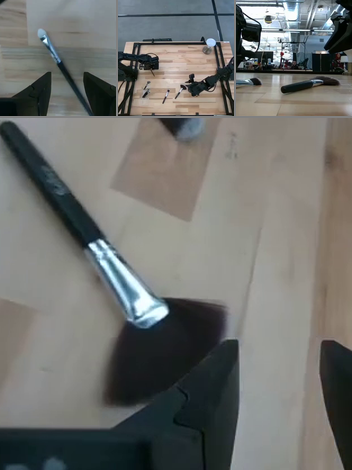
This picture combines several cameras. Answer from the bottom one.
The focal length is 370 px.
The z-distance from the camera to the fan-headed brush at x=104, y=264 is 17.2cm.
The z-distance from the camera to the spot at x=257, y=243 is 21.8cm.
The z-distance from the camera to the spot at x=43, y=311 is 16.7cm.
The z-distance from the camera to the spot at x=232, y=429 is 8.9cm.
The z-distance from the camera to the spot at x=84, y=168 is 19.8cm.
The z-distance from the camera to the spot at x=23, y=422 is 15.0cm.
